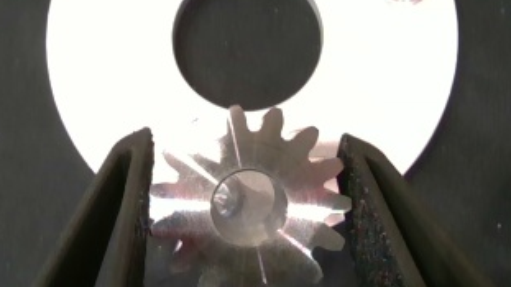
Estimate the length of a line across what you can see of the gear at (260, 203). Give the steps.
Actual size ~ 3.9 cm
Opposite edges: (172, 262), (328, 159)
Apparent size = sqrt((328 - 172)**2 + (262 - 159)**2) = 187 px
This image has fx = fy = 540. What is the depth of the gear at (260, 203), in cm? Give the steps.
Distance from the camera = focal length * actual size / apparent size = 540 * 3.9 / 187 = 11.3 cm
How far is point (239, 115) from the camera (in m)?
0.112
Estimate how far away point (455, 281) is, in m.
0.084
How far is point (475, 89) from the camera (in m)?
0.179
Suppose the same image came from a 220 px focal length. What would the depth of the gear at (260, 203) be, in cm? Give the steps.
Distance from the camera = focal length * actual size / apparent size = 220 * 3.9 / 187 = 4.6 cm
